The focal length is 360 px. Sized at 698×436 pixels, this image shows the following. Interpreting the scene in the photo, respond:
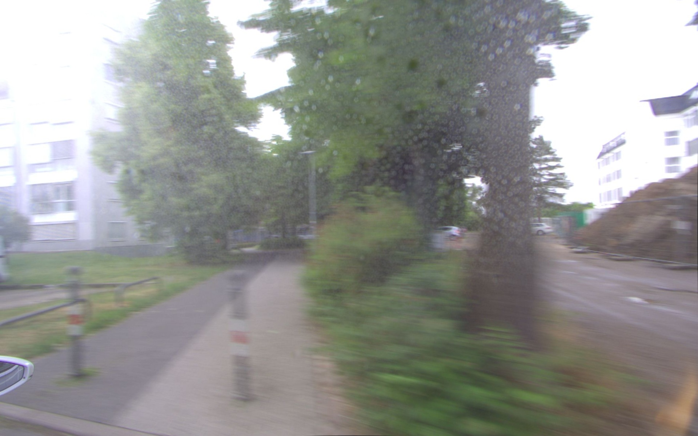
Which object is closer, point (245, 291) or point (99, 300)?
point (99, 300)

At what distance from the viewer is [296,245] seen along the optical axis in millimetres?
32628

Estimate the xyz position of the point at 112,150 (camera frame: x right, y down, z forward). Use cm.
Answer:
(-1061, -321, 1597)

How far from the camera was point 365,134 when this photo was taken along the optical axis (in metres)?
3.29

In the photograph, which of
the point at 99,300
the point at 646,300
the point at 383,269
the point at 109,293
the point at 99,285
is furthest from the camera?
the point at 99,285

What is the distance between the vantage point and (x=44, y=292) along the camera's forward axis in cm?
1004

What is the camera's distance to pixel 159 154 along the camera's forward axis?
1498 cm

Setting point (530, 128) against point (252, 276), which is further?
point (252, 276)

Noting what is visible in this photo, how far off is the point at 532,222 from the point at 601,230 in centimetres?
2156

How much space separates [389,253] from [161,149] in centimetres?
1321

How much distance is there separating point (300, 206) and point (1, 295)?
10909mm

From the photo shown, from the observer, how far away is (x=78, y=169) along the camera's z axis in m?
27.5

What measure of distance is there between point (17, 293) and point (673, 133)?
244 feet

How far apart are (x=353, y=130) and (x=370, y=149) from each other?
353mm

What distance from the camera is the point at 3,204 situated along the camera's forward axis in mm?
29097

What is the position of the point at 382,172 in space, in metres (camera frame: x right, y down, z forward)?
(1.43, -2.14, 15.30)

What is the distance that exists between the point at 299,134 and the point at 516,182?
1.72 meters

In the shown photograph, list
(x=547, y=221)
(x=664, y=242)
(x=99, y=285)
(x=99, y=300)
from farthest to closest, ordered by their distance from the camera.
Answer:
(x=664, y=242) → (x=99, y=285) → (x=99, y=300) → (x=547, y=221)

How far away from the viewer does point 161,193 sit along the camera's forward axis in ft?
50.4

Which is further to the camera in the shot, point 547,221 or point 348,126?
point 348,126

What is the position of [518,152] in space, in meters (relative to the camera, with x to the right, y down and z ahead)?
(1.25, -0.51, 2.62)

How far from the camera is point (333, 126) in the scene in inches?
112

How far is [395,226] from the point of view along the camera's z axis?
18.7 feet
